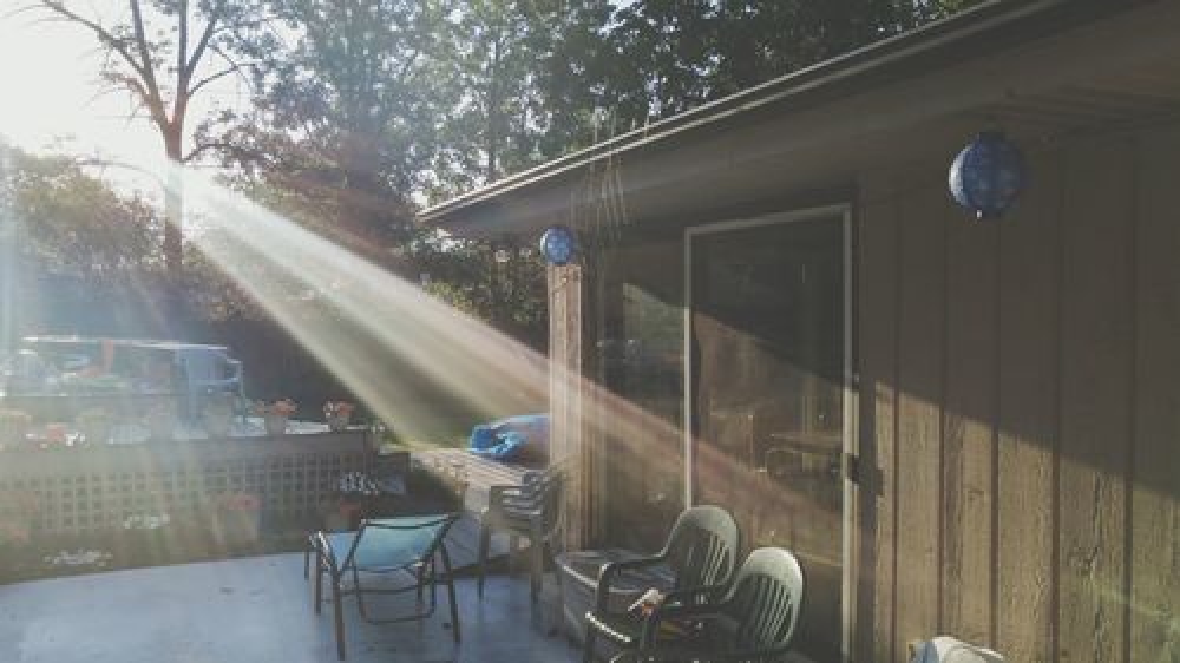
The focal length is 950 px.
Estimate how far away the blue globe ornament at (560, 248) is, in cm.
532.4
